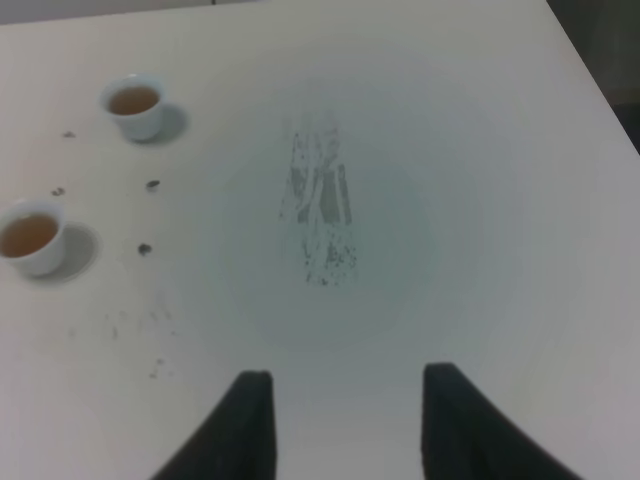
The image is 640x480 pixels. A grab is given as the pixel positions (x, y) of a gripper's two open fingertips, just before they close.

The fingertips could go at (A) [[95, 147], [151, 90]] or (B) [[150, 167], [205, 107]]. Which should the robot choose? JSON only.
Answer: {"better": "A", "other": "slips"}

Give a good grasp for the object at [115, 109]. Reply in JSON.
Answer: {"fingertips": [[95, 133], [183, 110]]}

